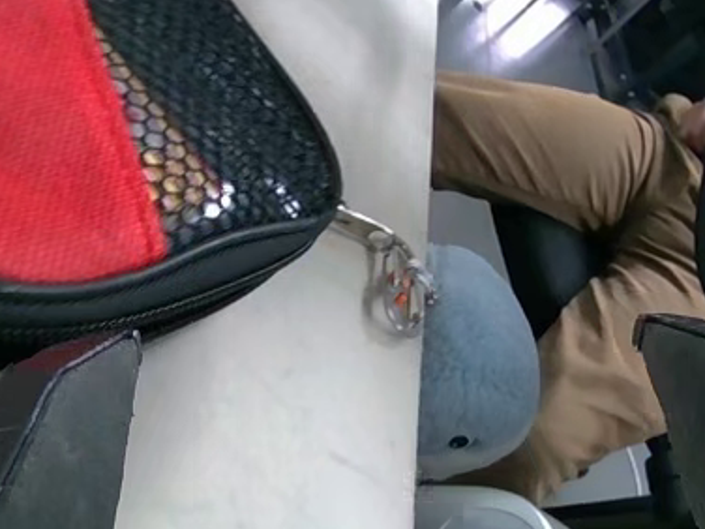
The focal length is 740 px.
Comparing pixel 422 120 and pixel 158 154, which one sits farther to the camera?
pixel 422 120

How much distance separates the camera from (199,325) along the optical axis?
0.498 feet

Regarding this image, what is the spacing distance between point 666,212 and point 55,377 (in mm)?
883

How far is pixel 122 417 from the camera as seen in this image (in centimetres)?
9.2

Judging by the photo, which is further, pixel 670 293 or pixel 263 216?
pixel 670 293

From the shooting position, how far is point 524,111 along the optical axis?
0.852 meters

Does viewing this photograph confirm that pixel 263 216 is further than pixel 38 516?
Yes

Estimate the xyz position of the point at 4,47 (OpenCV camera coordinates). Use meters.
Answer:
(-0.064, -0.040, 0.130)

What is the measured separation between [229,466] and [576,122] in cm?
79.9

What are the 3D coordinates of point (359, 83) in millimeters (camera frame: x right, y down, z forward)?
(2, -60, 243)

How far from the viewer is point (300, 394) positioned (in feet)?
0.529

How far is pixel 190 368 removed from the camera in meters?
0.145

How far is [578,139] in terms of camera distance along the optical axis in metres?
0.858

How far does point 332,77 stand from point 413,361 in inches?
3.92

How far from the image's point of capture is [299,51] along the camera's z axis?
23.1cm

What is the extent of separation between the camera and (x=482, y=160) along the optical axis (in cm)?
85.9

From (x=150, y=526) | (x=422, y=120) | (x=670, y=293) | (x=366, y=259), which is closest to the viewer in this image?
(x=150, y=526)

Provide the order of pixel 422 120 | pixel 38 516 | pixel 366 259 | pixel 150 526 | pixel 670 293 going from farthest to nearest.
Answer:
1. pixel 670 293
2. pixel 422 120
3. pixel 366 259
4. pixel 150 526
5. pixel 38 516

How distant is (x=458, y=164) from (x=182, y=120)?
74.1cm

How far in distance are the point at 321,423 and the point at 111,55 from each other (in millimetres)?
90

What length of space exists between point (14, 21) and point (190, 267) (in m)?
0.058

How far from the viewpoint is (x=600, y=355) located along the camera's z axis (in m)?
0.815

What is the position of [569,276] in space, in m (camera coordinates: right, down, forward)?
(0.253, 0.016, 0.867)
